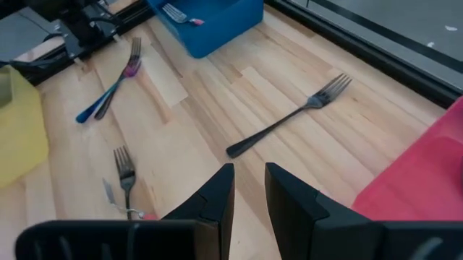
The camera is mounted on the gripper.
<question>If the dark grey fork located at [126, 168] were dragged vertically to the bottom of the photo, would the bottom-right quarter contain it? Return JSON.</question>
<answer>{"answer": "no"}</answer>
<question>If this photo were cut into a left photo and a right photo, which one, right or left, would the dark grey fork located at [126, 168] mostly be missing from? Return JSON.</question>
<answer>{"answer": "right"}</answer>
